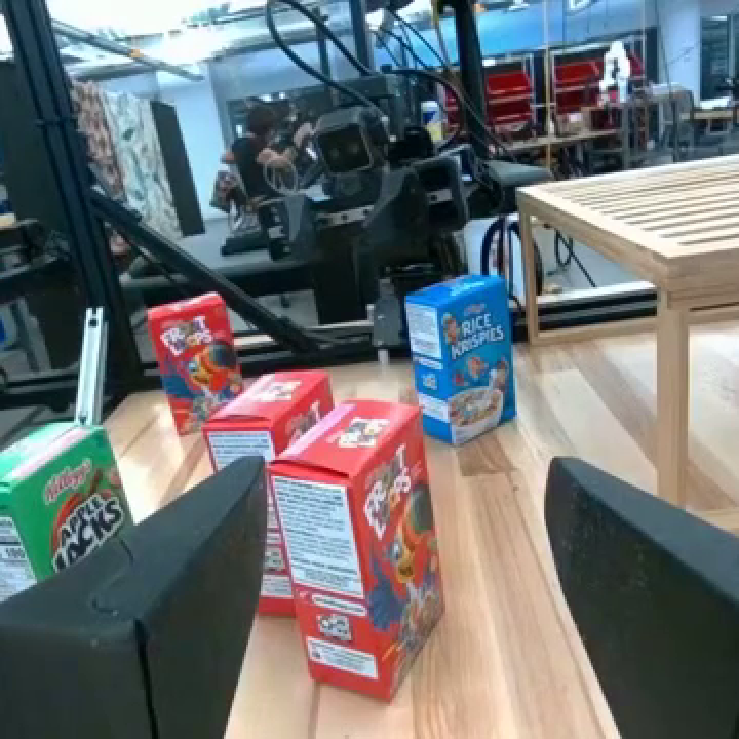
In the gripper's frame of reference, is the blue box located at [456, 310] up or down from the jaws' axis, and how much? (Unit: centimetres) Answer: 7.9 centimetres down.
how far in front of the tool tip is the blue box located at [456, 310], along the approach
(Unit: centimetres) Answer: 40.4 centimetres.
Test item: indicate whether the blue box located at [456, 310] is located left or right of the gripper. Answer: Right.
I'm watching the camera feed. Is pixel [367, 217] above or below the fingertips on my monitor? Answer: Above.
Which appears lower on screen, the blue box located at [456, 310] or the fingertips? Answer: The fingertips.
